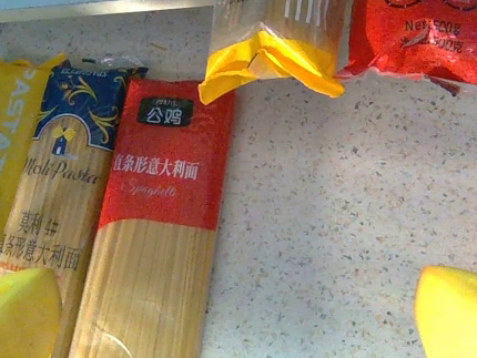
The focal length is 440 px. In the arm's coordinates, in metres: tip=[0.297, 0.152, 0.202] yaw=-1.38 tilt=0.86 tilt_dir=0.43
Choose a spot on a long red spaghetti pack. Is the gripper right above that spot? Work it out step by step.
Long red spaghetti pack: pixel (143, 306)
Spot straight below the gripper: (317, 293)
Gap right in the picture ≈ -0.102 m
Gap up in the picture ≈ -0.008 m
Picture right, in the arm's axes = (cos(yaw), sin(yaw)) = (cos(-1.38), sin(-1.38)) = (0.190, -0.982)
Picture up, in the arm's axes = (-sin(yaw), cos(yaw)) = (0.982, 0.190)
Move = gap right × picture right + gap up × picture up = -0.102 × (0.190, -0.982) + (-0.008) × (0.982, 0.190) = (-0.027, 0.099) m
Goal = tip + move = (0.297, 0.152) + (-0.027, 0.099) = (0.270, 0.251) m
Distance to move = √((-0.027)² + 0.099²) = 0.103 m
Lined up (within 0.02 m)? 0.103 ≥ 0.02, so no
